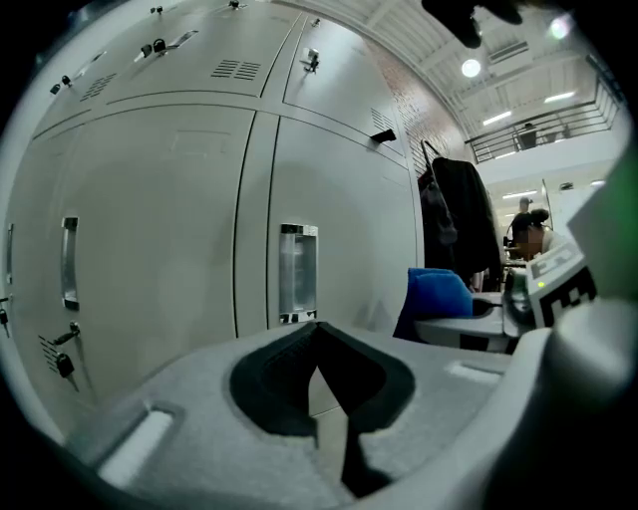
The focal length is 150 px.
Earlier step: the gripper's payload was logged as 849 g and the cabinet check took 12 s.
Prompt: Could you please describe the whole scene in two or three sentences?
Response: Pale metal cabinets with handles, vents and keyed locks fill the left and centre of the view, behind a grey gripper-like device with black jaws. To the right are hanging dark garments, a blue object and a person further back. Above them are a railed upper level and a white ceiling with bright lights.

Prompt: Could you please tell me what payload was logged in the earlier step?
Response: 849 g

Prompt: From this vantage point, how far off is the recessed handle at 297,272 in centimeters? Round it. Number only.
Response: 16

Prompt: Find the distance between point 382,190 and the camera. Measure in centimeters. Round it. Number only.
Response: 22

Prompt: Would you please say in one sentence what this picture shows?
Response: It is a wide-angle view from a robot or gripper camera of pale metal cabinets with handles and keys, with dark clothing hanging beside them and a person in the background.

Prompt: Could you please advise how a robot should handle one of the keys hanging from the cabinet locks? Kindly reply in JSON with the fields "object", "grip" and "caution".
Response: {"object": "key in a cabinet lock", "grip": "pinch the head of the key gently between the fingertips", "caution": "turn it slowly and pull it straight out, without bending or forcing it"}

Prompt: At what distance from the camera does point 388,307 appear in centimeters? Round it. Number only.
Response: 22

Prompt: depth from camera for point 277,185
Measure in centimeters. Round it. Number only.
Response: 15

